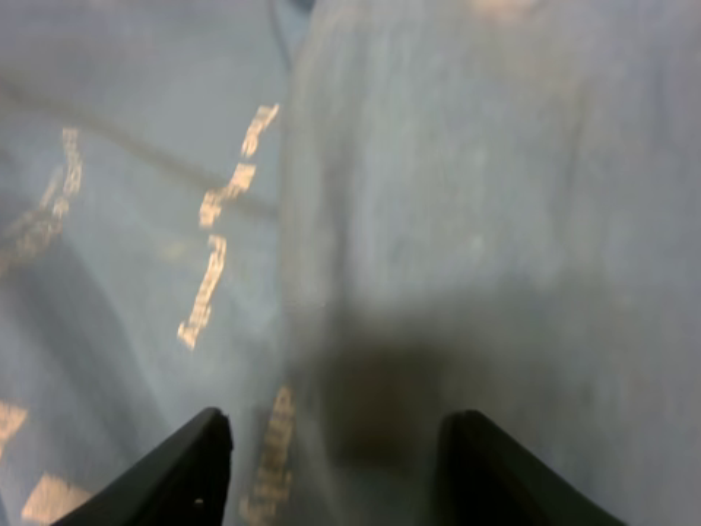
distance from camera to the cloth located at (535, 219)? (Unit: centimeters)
roughly 12.1 centimeters
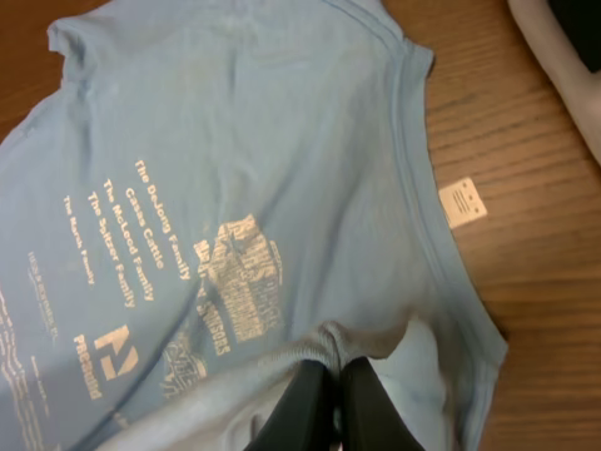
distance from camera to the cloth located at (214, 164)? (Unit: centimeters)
roughly 32.7 centimeters
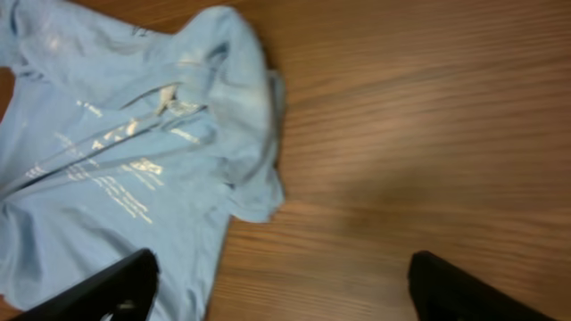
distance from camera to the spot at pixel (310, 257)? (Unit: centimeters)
roughly 28.5 centimeters
